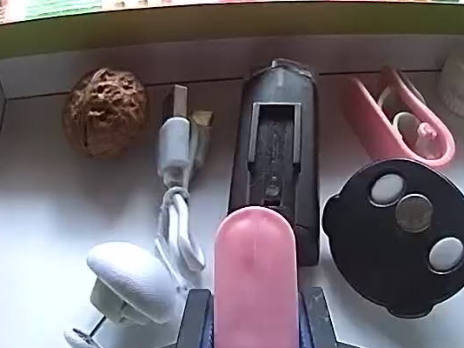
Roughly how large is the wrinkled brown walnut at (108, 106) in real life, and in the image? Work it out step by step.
Actual span ≈ 2.9 cm
Opposite edges: (85, 153), (126, 71)
Span in pixels = sqrt((126 - 85)^2 + (153 - 71)^2) = 92 px
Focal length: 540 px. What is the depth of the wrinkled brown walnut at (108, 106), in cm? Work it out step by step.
Depth = focal length * actual span / span in pixels = 540 * 2.9 / 92 = 17.0 cm
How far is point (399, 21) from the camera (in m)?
0.190
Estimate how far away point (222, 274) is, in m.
0.111
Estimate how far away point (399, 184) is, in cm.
15.1
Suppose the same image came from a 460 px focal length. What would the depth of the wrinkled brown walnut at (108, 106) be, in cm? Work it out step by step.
Depth = focal length * actual span / span in pixels = 460 * 2.9 / 92 = 14.5 cm
